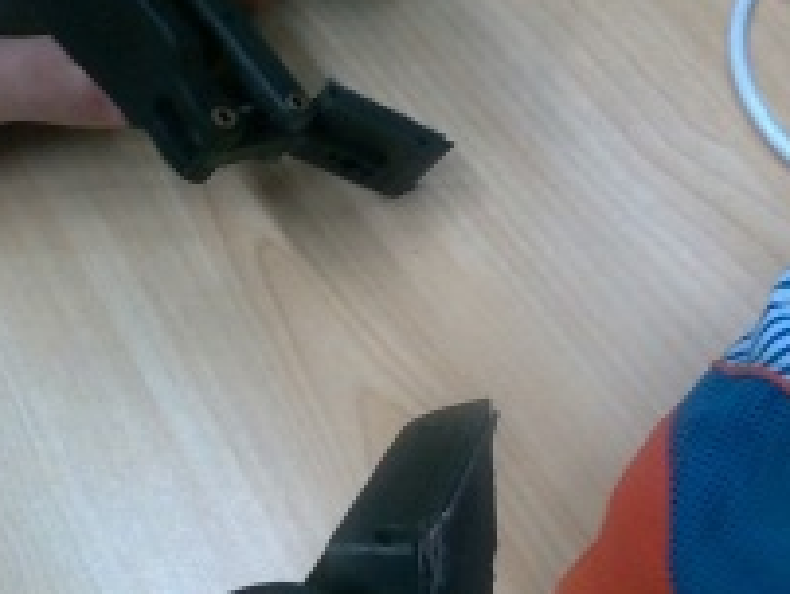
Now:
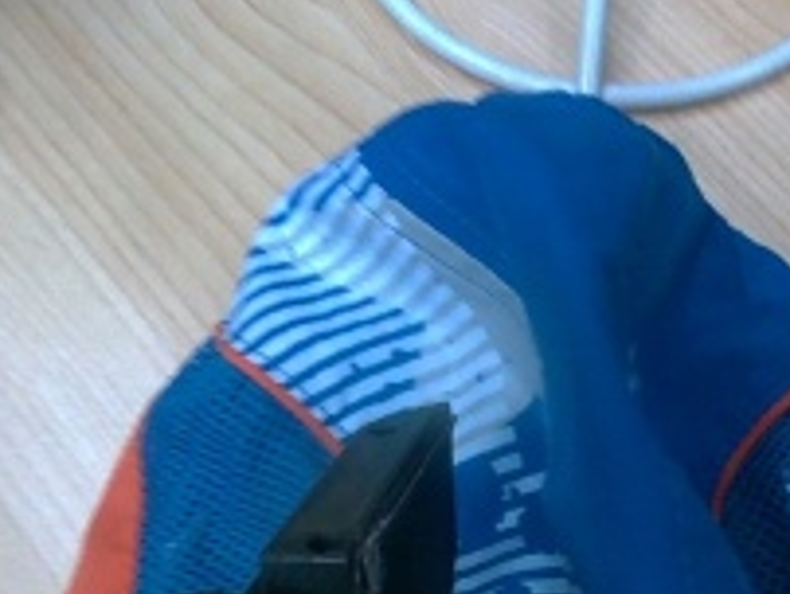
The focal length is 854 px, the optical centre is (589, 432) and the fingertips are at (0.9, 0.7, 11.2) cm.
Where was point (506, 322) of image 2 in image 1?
out of view
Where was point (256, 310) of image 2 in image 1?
[784, 345]
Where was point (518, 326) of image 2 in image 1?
out of view
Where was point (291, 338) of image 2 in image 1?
out of view
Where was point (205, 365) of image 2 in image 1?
[728, 385]
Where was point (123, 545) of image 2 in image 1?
[651, 517]
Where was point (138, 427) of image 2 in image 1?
[662, 429]
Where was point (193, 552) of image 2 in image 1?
[711, 526]
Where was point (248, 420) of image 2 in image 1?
[774, 424]
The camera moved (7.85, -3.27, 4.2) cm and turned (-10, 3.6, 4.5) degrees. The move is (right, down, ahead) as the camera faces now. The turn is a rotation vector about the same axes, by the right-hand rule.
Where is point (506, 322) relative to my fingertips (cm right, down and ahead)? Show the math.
Same point in image 1: out of view, so can't triangulate
Depth: about 12.1 cm
Right of the camera = (x - centre x) * depth / focal length = (506 - 589) * 12.1 / 854 = -1.2 cm
Down from the camera = (y - centre y) * depth / focal length = (322 - 432) * 12.1 / 854 = -1.6 cm
Offset = (right, down, depth) - fingertips = (-1.2, -1.6, 12.1) - (0.9, 0.7, 11.2) = (-2.1, -2.3, 0.9) cm
If I closed now, would that point be between the fingertips? no
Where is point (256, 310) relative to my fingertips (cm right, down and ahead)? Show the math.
Same point in image 1: (784, 345)
Lens distortion: small
Corrected for the turn = (784, 345) rotated by (10, -3.6, -4.5) degrees = (721, 179)
Parallax in x = 721 - 256 = 465 px
Pixels from centre = 721 - 589 = 132 px
Depth = (focal length * move right - pixels from centre * move ahead) / parallax = (854 * 7.85 - 132 * 4.2) / 465 = (6703.9 - 554.4) / 465 = 6149.5 / 465 = 13.2 cm
Right of the camera = (x - centre x) * depth / focal length = (256 - 589) * 13.2 / 854 = -5.1 cm
Down from the camera = (y - centre y) * depth / focal length = (310 - 432) * 13.2 / 854 = -1.9 cm
Offset = (right, down, depth) - fingertips = (-5.1, -1.9, 13.2) - (0.9, 0.7, 11.2) = (-6.0, -2.6, 2.0) cm
If I closed now, would that point be between the fingertips? no
